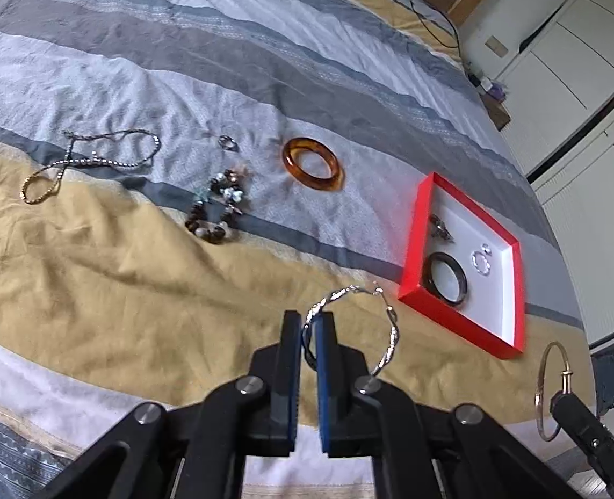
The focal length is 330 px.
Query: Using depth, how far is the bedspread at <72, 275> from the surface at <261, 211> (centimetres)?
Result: Approx. 18.8 cm
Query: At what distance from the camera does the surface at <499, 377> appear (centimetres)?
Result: Approx. 35.4 cm
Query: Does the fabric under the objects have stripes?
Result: Yes, it does.
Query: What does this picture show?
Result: A black gripper is at a silver twisted bangle above a striped bedspread, with other jewelry and a red-edged box nearby.
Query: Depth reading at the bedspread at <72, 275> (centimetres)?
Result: Approx. 20.6 cm
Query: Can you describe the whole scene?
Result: Several pieces of jewelry, including an amber-brown bangle, a beaded bracelet and a thin beaded strand, are spread out on a bedspread with grey, white and tan bands. On the right is an open box with a red rim and white inside, holding a dark bangle and other small pieces. Black gripper jaws reach in from the bottom near a silver twisted bangle, and pale cabinet-like panels are visible at the upper right.
